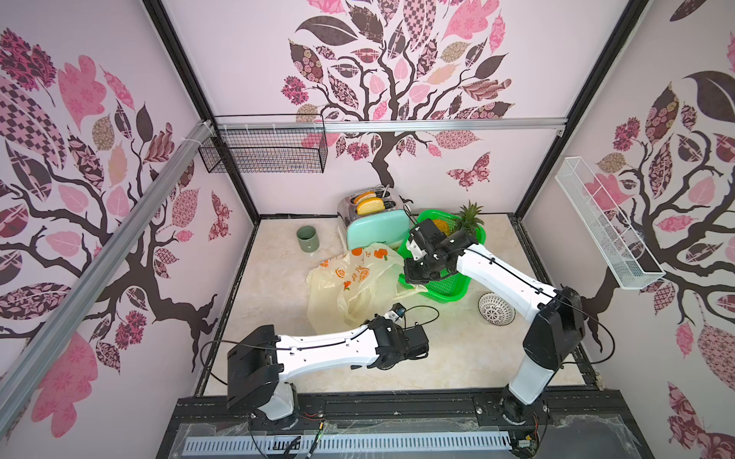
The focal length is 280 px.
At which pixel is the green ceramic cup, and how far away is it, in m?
(307, 236), 1.080 m
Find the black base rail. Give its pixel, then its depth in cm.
(368, 412), 76.3 cm
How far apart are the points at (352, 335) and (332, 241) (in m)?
0.682
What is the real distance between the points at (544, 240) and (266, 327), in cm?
109.5
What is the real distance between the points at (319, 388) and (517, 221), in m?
1.059
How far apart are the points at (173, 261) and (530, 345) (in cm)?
90.1
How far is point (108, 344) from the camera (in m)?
0.585
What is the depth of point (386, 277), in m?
0.873
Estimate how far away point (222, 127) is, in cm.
92.1
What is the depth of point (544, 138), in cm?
101.7
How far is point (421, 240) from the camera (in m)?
0.681
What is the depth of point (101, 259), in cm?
54.8
